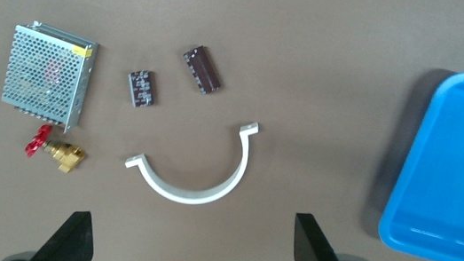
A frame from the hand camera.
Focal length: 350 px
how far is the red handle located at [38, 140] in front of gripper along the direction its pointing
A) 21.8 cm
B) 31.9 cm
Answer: B) 31.9 cm
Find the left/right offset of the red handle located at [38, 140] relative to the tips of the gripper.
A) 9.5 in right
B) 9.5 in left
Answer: B) 9.5 in left
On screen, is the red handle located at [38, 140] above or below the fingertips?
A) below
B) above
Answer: B) above
